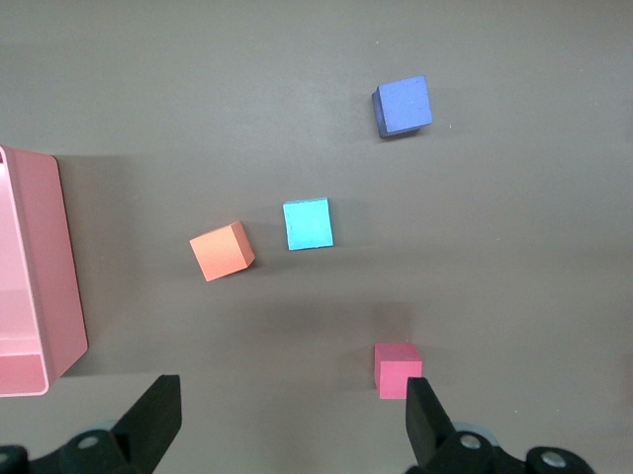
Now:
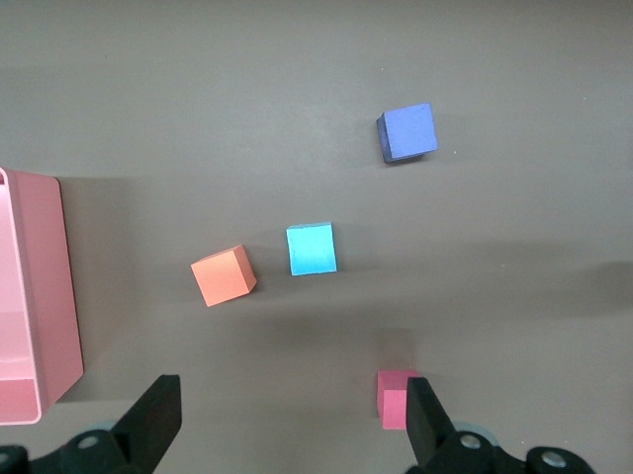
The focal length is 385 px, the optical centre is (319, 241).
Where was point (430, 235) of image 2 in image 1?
[426, 210]
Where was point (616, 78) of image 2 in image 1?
[614, 48]
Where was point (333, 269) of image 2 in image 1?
[330, 243]
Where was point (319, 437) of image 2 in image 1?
[319, 408]
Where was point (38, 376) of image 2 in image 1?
[44, 351]
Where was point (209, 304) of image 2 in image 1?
[208, 279]
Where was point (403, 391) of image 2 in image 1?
[399, 363]
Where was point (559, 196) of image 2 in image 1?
[554, 169]
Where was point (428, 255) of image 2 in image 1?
[424, 229]
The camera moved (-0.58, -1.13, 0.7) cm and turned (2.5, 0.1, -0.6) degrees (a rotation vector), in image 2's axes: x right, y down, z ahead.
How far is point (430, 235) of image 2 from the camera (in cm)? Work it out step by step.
Same point in image 1: (426, 210)
Lens distortion: small
Corrected for the turn = (426, 210) rotated by (-2.5, -0.1, 0.6) degrees = (425, 228)
Parallax in y = 228 - 235 = -7 px, too small to triangulate
Depth by eye ≈ 54.9 cm
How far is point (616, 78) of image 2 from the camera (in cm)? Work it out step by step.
Same point in image 1: (614, 48)
Lens distortion: small
Corrected for the turn = (614, 48) rotated by (-2.5, -0.1, 0.6) degrees = (609, 72)
Parallax in x = 609 - 616 = -7 px, too small to triangulate
Depth by eye ≈ 52.1 cm
